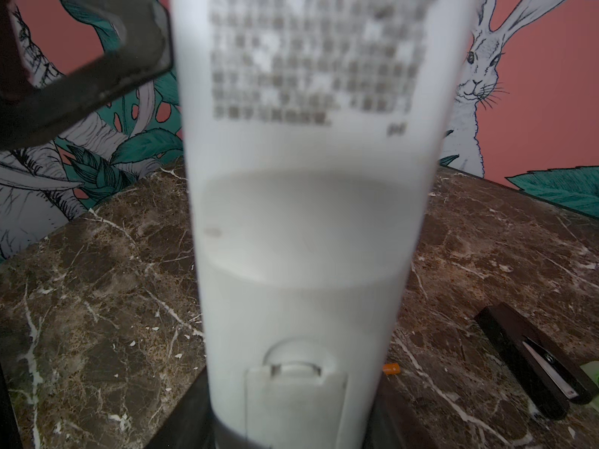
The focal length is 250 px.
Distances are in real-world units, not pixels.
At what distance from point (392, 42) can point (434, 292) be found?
370 millimetres

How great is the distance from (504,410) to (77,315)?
0.548 m

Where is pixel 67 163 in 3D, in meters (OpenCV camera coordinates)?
(-0.471, -0.116, 0.491)

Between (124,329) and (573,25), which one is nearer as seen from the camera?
(124,329)

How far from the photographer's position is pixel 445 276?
0.366 m

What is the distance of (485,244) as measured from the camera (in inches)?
15.65

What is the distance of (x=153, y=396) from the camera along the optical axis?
0.080 m

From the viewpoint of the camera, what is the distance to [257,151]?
0.140 feet

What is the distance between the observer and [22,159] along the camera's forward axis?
0.436 m

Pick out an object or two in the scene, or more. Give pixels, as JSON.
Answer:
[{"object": "remote control", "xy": [304, 232]}, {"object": "battery cover", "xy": [294, 397]}]

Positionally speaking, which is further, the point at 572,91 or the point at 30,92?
the point at 572,91

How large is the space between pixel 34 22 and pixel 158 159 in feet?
0.946

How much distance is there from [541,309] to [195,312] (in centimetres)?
45.4

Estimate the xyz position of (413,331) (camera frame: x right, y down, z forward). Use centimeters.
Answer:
(14.1, 12.6, 31.9)

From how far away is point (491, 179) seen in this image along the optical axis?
0.518 m

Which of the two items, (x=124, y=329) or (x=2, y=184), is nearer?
(x=124, y=329)

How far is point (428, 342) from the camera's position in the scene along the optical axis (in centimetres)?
30.9

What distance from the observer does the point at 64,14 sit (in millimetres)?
410
